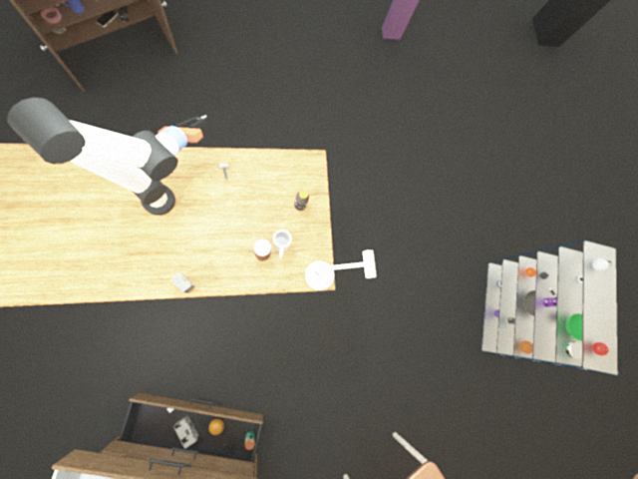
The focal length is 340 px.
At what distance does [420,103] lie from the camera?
2668 mm

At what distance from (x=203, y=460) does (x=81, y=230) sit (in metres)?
1.260

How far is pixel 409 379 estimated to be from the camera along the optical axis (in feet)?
7.206

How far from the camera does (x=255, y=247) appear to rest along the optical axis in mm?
1248

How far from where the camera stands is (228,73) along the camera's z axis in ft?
8.075

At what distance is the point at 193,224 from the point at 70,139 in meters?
0.649

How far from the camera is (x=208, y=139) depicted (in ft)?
7.646

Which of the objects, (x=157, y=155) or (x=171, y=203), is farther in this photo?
(x=171, y=203)

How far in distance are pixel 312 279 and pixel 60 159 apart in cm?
89.4

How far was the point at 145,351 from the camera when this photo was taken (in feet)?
6.527

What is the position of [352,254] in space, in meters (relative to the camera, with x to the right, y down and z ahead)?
(0.227, 0.105, 2.315)

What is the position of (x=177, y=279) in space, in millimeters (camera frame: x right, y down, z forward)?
(-509, 146, 1229)

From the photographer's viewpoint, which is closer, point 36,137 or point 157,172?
point 36,137

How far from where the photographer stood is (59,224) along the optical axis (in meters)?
1.287

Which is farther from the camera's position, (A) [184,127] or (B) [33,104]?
(A) [184,127]

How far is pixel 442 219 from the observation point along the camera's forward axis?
2.482m

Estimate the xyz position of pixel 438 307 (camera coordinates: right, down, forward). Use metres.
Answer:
(0.815, 0.467, 2.331)

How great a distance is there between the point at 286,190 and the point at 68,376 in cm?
165.6

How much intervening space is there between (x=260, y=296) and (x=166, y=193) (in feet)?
3.316

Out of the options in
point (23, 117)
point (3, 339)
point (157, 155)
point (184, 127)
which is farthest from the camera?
point (3, 339)

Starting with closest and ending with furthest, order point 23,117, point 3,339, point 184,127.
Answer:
1. point 23,117
2. point 184,127
3. point 3,339

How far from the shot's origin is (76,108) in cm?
223.2

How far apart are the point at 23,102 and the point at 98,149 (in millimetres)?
153
